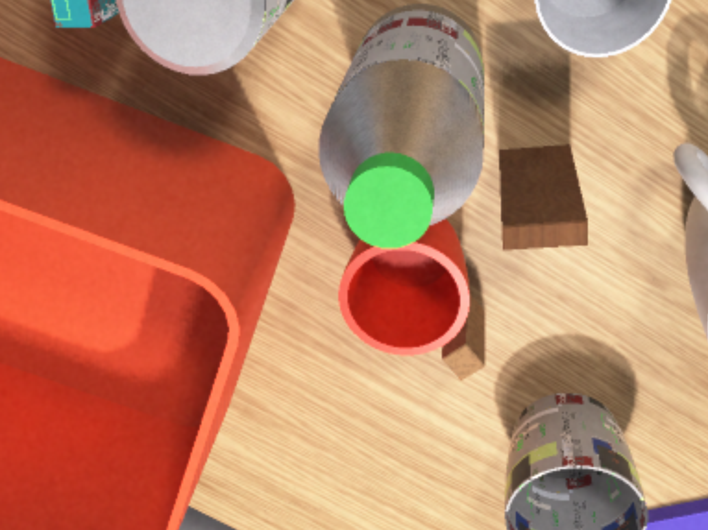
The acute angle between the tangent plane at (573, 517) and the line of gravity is 5°.
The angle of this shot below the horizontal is 61°.
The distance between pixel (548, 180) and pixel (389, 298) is 11.8 cm.
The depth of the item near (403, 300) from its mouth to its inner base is 5.5 cm.
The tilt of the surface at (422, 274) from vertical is 89°.
